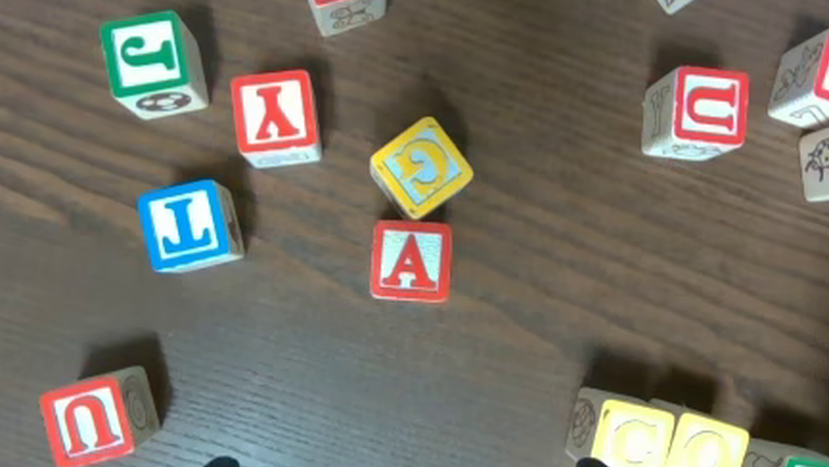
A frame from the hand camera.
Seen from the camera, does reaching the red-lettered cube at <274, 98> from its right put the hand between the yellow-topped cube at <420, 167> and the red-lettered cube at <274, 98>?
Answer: yes
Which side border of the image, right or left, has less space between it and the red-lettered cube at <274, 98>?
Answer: left
